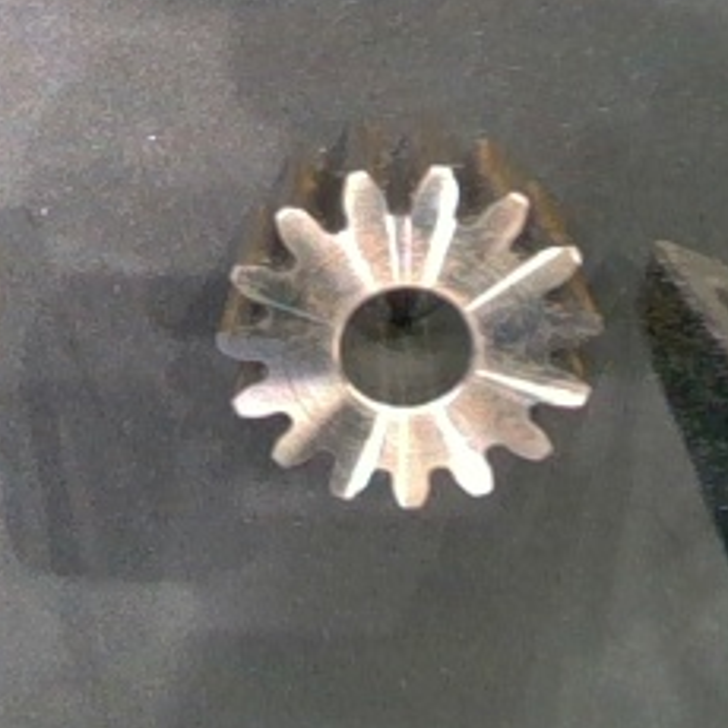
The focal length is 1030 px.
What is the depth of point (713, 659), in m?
0.16
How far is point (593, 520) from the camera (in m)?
0.15
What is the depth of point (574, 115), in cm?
12.7
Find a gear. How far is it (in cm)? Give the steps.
Position in the image: (409, 333)
Opposite edges: (249, 363), (582, 286)
Size in pixels = √((582 − 249)² + (363 − 286)²) = 342 px
Physical size ≈ 3.7 cm
Distance = focal length × physical size / size in pixels = 1030 × 3.7 / 342 = 11.1 cm
